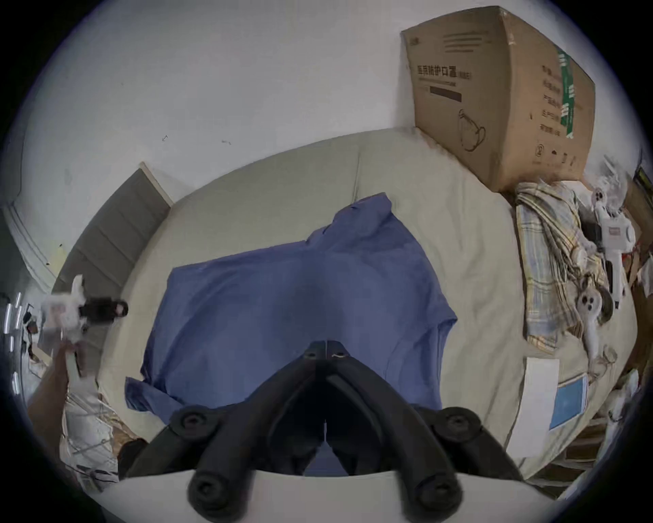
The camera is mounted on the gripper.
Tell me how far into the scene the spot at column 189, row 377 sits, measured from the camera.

Roughly 260 millimetres

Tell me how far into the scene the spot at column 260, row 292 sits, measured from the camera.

Roughly 339 millimetres

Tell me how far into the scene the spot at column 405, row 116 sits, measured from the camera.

Roughly 703 millimetres

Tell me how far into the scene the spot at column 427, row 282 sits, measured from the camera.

Roughly 271 millimetres

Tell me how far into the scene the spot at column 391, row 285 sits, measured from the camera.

Roughly 284 millimetres

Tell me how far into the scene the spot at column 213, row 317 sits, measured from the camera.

Roughly 330 millimetres

